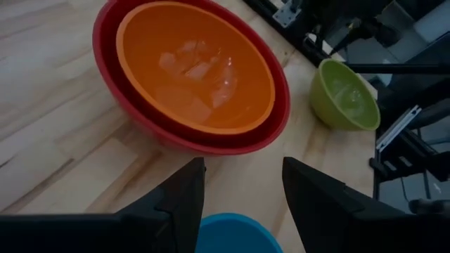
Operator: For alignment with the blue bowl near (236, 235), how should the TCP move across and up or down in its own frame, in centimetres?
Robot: It's 0.1 centimetres right and 15.9 centimetres down.
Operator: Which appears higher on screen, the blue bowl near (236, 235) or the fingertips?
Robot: In the picture, the fingertips appear higher than the blue bowl near (236, 235).
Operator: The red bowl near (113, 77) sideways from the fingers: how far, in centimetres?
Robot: 12.6 centimetres left, approximately.
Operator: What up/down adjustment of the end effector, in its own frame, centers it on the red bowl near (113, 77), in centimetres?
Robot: Move the gripper 2.6 centimetres up.
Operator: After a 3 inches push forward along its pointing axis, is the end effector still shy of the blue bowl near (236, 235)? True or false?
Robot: True
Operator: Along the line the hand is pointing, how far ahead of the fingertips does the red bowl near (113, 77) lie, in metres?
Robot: 0.138 metres in the pointing direction.
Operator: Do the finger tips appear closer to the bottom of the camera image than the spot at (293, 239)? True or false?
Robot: False.
